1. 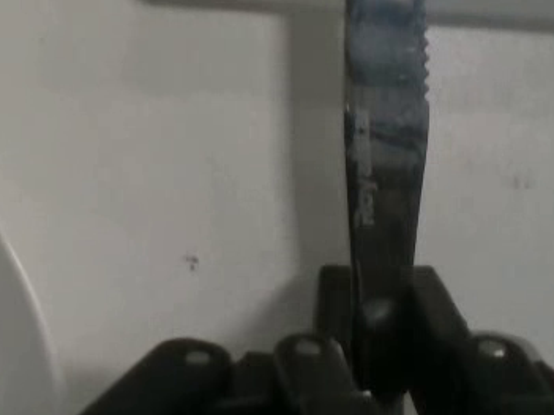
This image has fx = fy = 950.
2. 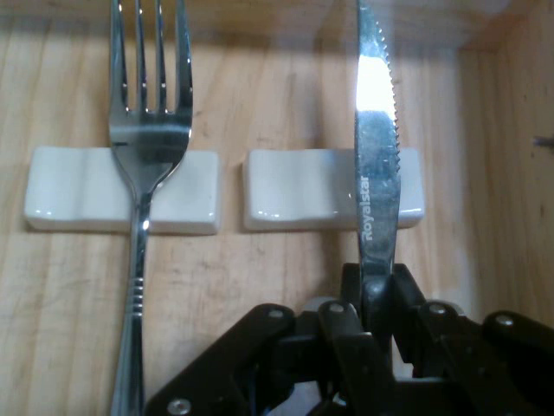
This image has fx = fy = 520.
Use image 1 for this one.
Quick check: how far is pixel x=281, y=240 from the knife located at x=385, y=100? 0.042 meters.
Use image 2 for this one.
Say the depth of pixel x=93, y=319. 0.208 meters.
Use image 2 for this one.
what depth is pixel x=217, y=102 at 0.241 meters.
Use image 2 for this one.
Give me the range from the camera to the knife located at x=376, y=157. 0.182 meters.
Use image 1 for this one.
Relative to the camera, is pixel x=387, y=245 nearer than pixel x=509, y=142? Yes.
